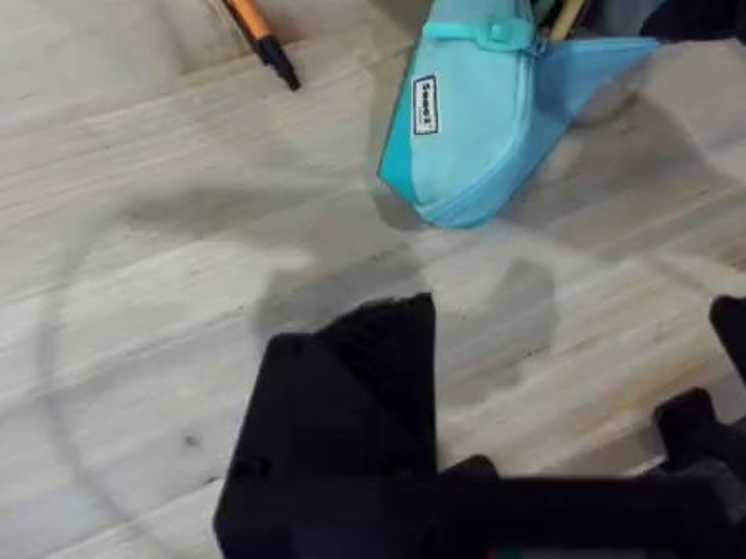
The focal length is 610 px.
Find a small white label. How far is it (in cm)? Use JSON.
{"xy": [427, 98], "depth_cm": 35.0}
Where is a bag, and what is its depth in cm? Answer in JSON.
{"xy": [500, 85], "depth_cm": 31.8}
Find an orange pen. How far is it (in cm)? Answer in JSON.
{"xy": [240, 7], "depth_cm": 34.7}
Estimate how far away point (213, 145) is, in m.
0.354
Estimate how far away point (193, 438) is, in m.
0.358
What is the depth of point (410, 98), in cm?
36.0
